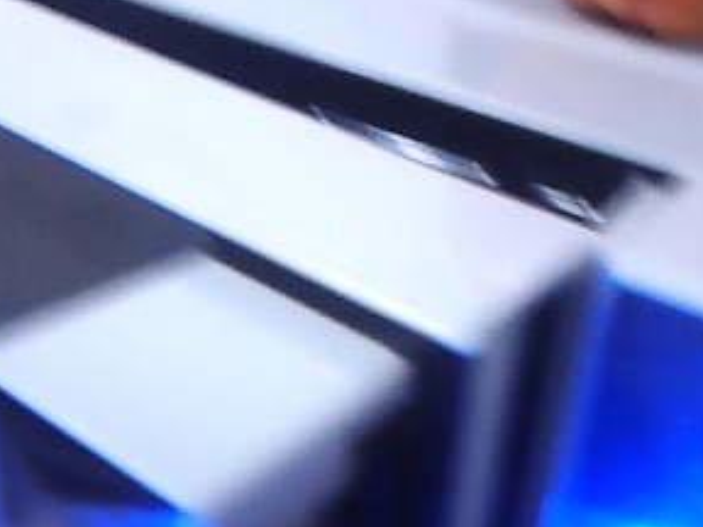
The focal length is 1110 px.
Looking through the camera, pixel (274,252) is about 13 cm away.
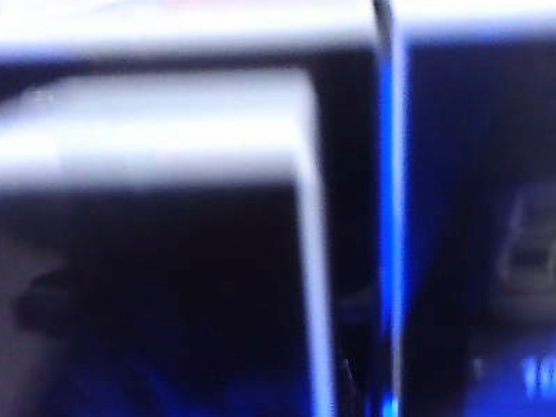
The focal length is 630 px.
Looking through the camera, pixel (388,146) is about 8 cm away.
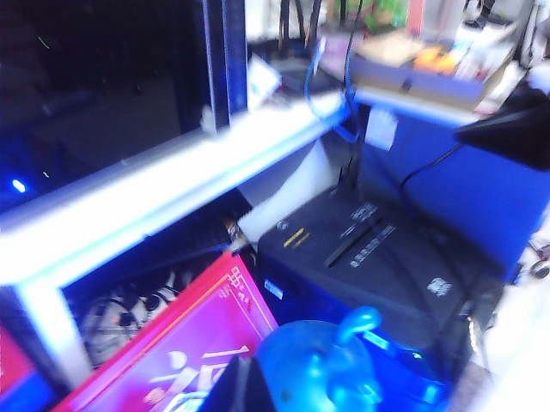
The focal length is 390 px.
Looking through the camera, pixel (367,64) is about 88 cm away.
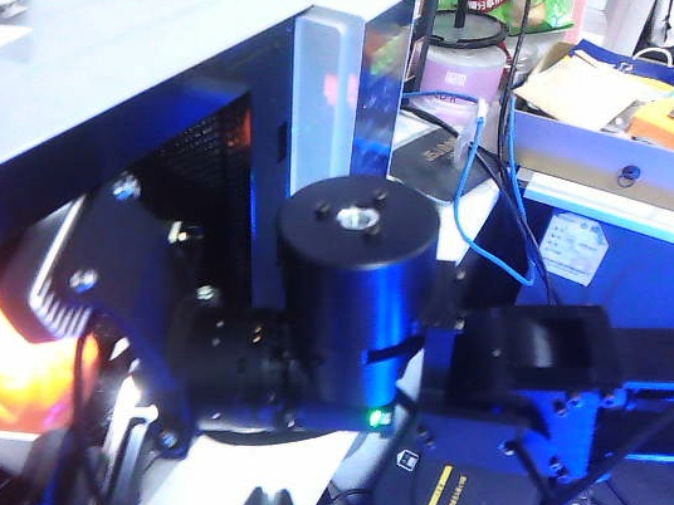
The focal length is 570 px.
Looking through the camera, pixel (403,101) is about 74 cm away.
